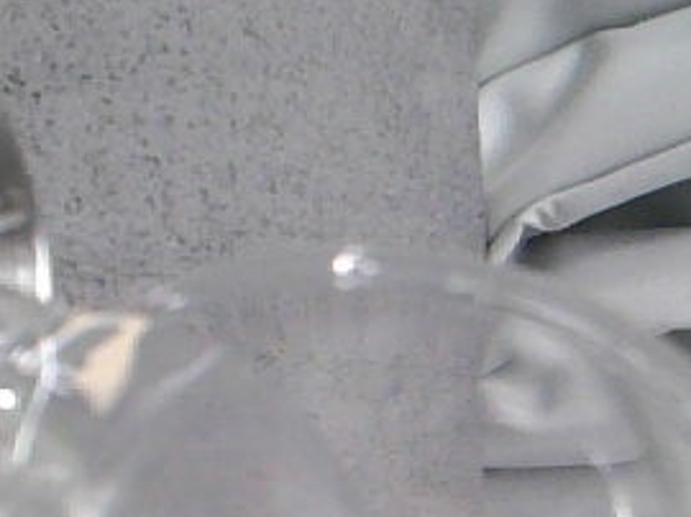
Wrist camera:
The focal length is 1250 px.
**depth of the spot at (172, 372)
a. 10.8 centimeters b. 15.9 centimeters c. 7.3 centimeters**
a

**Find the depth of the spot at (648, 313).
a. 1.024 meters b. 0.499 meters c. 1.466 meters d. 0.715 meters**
b

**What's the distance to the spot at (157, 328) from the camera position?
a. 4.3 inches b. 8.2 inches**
a

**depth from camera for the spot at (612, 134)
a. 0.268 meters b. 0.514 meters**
b

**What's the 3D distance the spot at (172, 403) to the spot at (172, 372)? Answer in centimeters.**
0.3 centimeters

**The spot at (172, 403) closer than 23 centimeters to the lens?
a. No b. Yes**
b

